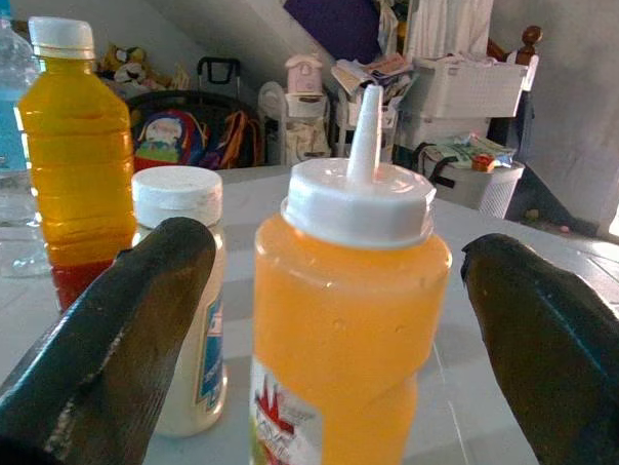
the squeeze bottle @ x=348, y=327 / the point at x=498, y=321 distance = 37 mm
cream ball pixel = no cream ball in view
